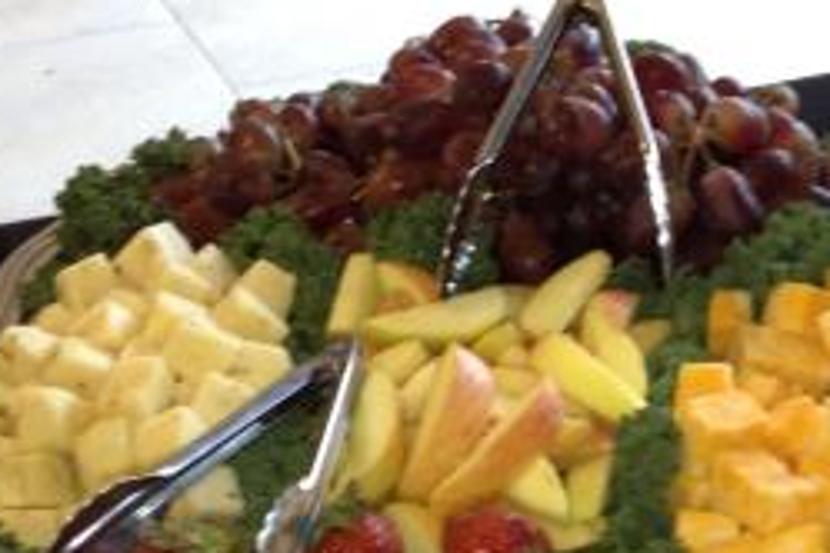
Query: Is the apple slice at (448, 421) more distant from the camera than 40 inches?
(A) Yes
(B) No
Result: (A)
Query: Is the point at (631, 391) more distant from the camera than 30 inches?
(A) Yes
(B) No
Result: (A)
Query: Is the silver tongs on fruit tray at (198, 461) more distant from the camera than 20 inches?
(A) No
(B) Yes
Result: (B)
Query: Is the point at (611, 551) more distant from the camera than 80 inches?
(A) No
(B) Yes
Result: (A)
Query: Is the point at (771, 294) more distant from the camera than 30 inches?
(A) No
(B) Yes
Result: (B)
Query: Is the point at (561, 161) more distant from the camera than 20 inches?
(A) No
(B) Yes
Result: (B)
